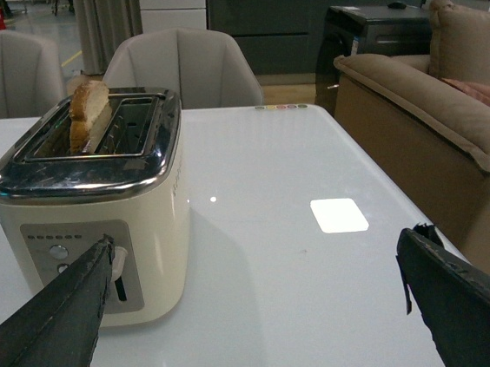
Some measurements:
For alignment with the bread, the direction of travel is left.
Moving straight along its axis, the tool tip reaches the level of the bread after 25.2 cm.
